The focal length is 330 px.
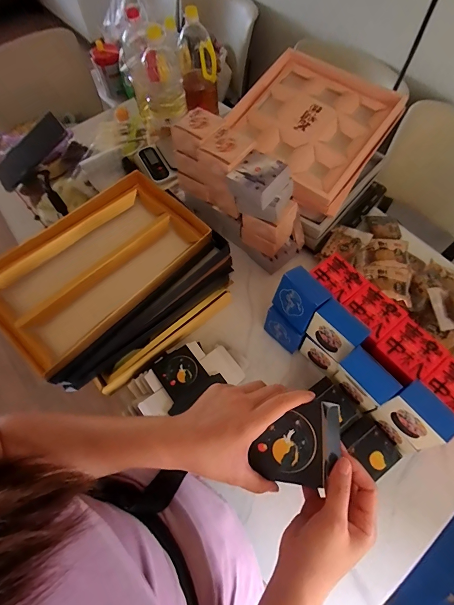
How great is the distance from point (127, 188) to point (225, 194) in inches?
7.91

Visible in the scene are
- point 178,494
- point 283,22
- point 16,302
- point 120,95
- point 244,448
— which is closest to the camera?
point 244,448

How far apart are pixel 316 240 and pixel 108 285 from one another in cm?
47.4

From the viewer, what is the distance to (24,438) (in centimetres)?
34.9

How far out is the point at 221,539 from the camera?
0.420 m

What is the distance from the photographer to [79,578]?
226mm

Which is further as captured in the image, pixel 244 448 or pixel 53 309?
pixel 53 309

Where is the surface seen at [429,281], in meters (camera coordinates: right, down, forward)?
(0.429, -0.044, 0.699)

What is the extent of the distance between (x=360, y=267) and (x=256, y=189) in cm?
30.8

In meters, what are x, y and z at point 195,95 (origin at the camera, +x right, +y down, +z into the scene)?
(-0.090, -0.596, 0.950)

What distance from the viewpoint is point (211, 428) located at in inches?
13.24

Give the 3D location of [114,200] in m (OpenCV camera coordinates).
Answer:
(-0.229, -0.208, 0.674)

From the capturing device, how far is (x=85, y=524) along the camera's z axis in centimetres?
25.8

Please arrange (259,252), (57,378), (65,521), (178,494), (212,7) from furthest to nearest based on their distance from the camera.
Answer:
(212,7) → (259,252) → (57,378) → (178,494) → (65,521)

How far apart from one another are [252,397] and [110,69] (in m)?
1.657

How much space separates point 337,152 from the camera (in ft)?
2.458

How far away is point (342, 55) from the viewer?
3.315 ft

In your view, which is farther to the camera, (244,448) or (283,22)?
(283,22)

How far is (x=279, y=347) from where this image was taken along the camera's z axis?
0.715m

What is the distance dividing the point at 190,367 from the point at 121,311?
187mm

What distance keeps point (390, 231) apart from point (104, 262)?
65.2cm

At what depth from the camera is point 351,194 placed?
794 millimetres
